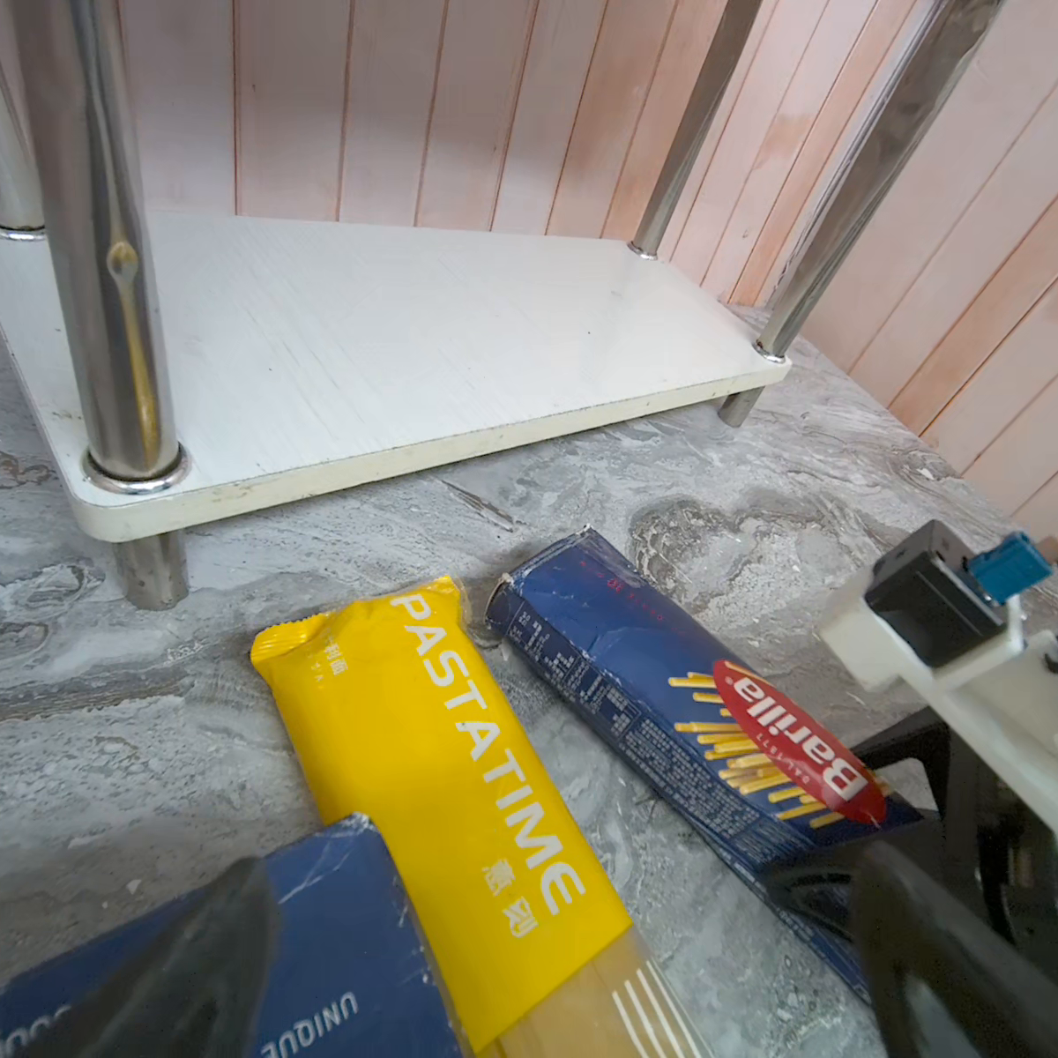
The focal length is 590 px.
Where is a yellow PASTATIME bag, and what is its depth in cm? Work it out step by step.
Pixel: (412, 743)
Edges: (340, 609), (543, 997)
Apparent size = sqrt((543 - 340)^2 + (997 - 609)^2) = 438 px
Actual size: about 14.5 cm
Depth = focal length * actual size / apparent size = 590 * 14.5 / 438 = 19.5 cm
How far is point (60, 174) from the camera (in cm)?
14.1
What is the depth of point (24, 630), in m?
0.219
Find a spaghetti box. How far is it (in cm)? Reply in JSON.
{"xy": [606, 637], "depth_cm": 25.6}
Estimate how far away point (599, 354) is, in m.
0.386
